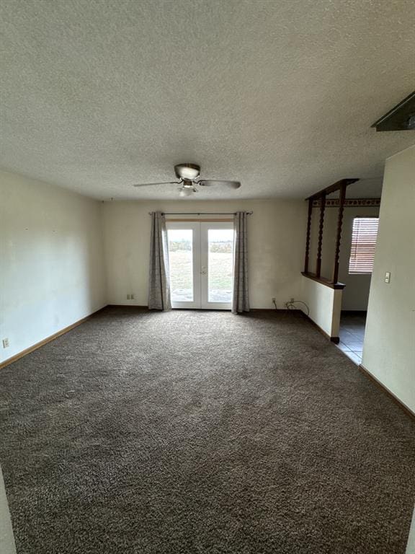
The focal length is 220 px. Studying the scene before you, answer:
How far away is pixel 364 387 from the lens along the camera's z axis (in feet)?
7.70

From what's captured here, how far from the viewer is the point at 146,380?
245cm

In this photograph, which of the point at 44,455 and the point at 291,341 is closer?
the point at 44,455

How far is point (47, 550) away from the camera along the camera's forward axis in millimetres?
1100

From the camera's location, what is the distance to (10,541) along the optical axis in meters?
0.68

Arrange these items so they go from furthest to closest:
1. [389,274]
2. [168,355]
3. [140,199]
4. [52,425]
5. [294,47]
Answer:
[140,199] > [168,355] > [389,274] > [52,425] > [294,47]

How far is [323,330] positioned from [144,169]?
358cm

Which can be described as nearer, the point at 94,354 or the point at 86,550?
the point at 86,550

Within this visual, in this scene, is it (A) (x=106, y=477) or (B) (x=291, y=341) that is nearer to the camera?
(A) (x=106, y=477)

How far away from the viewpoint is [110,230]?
15.9 feet

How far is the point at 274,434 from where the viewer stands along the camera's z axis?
69.1 inches

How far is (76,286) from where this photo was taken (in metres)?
4.05

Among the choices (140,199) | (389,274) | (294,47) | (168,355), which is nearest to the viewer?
(294,47)

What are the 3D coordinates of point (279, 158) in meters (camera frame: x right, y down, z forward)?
(0.76, -1.25, 2.34)

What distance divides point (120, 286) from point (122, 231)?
3.98 feet

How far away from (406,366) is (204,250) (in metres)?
3.54

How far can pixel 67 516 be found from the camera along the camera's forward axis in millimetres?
1235

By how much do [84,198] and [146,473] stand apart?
14.4 feet

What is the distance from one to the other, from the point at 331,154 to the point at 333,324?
7.73 feet

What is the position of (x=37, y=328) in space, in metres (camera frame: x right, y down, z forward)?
(-2.46, 0.74, 3.20)

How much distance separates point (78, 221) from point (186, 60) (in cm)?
374

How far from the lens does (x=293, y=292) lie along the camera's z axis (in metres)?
4.78

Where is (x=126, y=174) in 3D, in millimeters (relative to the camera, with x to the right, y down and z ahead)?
(-1035, -1311, 2832)
